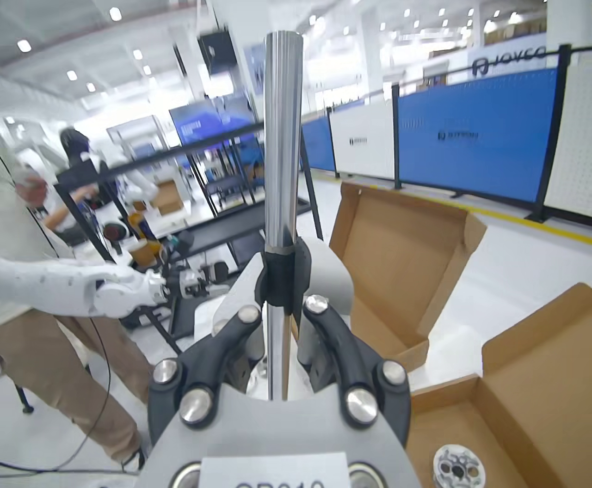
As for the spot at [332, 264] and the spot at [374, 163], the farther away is the spot at [374, 163].
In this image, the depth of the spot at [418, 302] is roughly 39.9 centimetres.
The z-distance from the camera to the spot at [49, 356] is 58.6 centimetres.
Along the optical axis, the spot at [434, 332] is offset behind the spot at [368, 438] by 40.2 centimetres.
